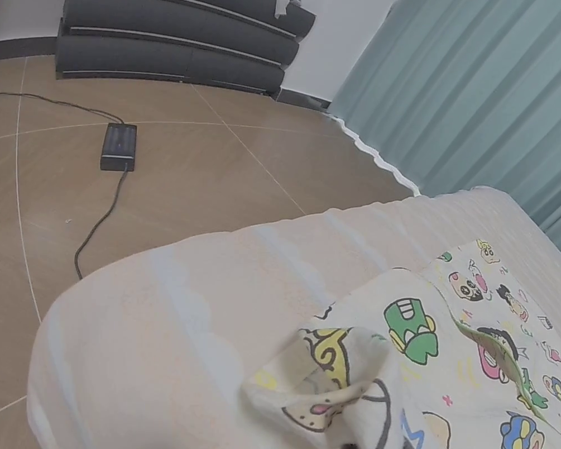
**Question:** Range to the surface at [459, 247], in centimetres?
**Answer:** about 32.0 cm

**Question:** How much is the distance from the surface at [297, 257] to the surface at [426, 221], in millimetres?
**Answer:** about 236 mm

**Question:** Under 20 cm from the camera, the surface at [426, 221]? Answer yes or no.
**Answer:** no

